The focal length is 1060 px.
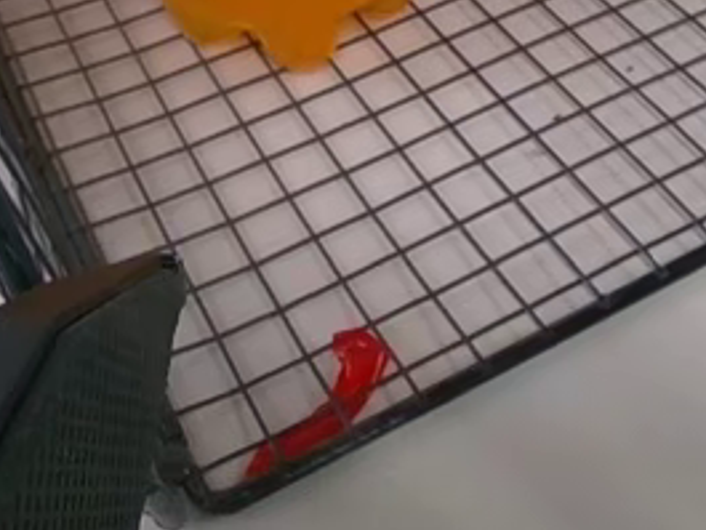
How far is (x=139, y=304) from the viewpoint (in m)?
0.098

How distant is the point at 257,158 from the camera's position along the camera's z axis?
0.756 ft

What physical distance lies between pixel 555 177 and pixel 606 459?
0.064 metres

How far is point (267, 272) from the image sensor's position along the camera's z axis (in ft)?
0.693

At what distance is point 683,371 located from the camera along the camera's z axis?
0.181 meters

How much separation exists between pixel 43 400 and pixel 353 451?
0.366 ft

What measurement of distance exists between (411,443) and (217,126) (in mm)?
93

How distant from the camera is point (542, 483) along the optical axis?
17.3 centimetres

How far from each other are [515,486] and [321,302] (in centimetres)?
5.3

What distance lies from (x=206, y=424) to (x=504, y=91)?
0.099 meters

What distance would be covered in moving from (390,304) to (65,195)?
76mm

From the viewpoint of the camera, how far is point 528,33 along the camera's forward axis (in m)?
0.243

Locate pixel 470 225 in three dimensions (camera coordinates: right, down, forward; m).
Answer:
(0.024, -0.008, 0.210)

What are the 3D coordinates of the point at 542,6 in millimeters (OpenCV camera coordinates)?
(46, -63, 247)

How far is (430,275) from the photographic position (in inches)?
8.05

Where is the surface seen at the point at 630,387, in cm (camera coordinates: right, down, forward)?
(4.8, 2.1, 18.1)

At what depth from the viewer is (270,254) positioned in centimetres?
21.4

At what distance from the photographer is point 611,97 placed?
22.4 centimetres
